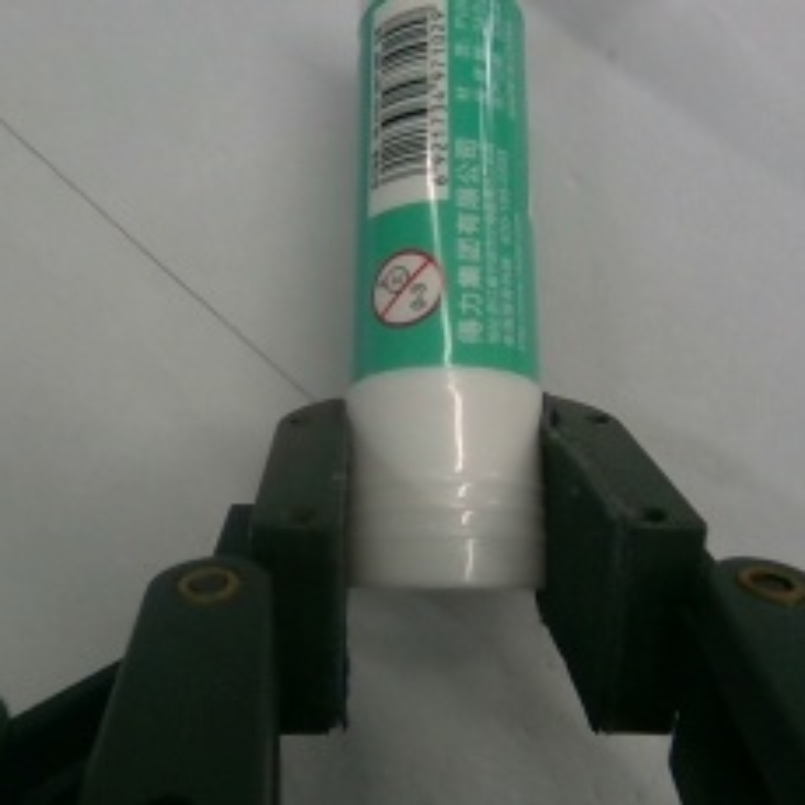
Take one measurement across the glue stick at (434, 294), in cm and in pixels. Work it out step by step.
Actual size ~ 2.2 cm
Endpoints: (355, 294), (533, 294)
Apparent size = 533 - 355 = 178 px
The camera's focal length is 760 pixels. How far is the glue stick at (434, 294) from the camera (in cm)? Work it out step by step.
Depth = focal length * actual size / apparent size = 760 * 2.2 / 178 = 9.4 cm
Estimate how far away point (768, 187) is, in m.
0.136
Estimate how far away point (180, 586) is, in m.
0.070
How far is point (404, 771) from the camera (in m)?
0.112
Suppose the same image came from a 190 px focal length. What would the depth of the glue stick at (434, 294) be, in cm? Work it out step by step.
Depth = focal length * actual size / apparent size = 190 * 2.2 / 178 = 2.3 cm
